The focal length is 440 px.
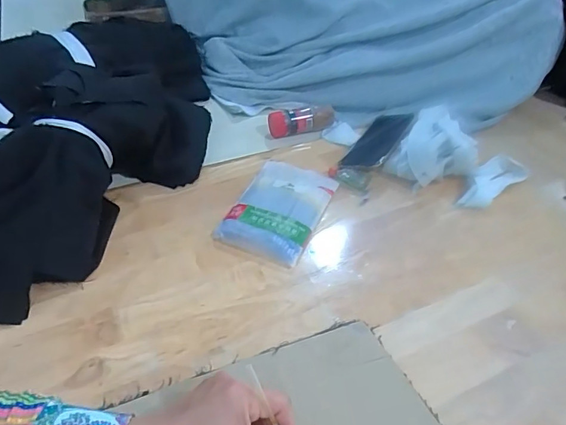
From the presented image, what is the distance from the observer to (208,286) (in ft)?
1.665

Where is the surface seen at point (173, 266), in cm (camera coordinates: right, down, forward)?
(-13.1, 6.4, 52.9)

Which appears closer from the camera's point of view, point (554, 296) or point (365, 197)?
point (554, 296)

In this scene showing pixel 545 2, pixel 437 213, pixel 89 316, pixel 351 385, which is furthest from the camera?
pixel 545 2

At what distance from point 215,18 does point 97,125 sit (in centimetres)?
48.4

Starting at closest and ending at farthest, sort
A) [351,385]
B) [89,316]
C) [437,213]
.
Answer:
[351,385], [89,316], [437,213]

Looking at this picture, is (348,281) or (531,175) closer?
(348,281)

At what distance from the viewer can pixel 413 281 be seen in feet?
1.704

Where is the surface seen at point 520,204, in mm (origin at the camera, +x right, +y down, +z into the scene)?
(331, -11, 623)

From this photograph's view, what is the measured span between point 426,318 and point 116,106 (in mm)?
466

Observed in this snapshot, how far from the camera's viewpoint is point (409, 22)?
0.791 metres

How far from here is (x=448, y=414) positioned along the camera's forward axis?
405mm

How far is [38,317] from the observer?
471 mm

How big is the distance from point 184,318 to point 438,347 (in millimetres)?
266

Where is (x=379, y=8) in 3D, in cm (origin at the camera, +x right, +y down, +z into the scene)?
(17.1, -36.2, 79.1)

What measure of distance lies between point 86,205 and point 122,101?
15.3cm

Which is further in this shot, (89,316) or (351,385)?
(89,316)

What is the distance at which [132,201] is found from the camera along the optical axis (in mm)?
617

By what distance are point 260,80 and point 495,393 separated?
0.626 meters

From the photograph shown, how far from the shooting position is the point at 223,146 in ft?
2.308

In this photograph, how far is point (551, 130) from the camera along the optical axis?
783 mm

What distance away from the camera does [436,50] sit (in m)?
0.778

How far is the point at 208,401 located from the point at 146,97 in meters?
0.454
